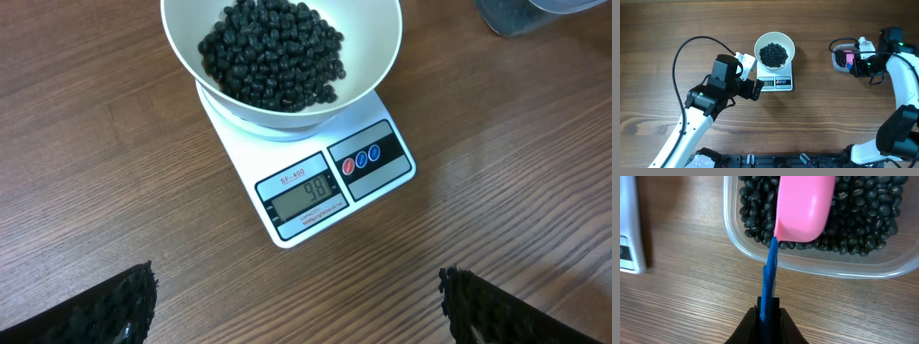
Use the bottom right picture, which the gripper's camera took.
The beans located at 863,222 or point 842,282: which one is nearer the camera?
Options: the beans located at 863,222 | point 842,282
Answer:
the beans located at 863,222
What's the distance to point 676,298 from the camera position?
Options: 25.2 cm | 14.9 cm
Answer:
25.2 cm
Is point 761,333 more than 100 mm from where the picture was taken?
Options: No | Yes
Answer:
No
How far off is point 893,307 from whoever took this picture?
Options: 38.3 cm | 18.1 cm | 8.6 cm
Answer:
18.1 cm
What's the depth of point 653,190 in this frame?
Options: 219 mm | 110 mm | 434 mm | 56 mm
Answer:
219 mm
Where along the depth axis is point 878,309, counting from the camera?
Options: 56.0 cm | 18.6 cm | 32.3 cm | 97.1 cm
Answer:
18.6 cm
